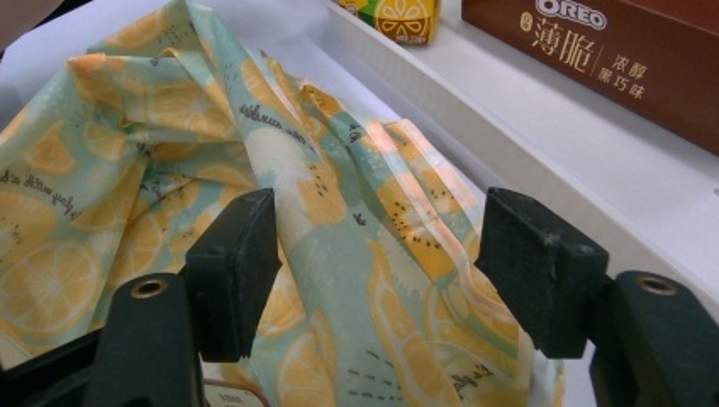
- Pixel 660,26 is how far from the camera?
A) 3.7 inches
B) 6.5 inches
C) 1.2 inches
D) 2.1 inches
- B
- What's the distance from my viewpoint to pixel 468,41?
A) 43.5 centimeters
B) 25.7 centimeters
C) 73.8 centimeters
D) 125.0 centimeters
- B
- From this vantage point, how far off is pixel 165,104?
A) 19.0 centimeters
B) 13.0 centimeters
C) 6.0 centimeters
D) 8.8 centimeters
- A
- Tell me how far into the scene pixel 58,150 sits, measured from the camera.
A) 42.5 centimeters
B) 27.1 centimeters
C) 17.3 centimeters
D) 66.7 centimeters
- C
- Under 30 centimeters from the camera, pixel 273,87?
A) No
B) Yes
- B
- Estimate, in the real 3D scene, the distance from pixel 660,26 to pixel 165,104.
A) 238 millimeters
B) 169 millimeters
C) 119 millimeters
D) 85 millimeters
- A
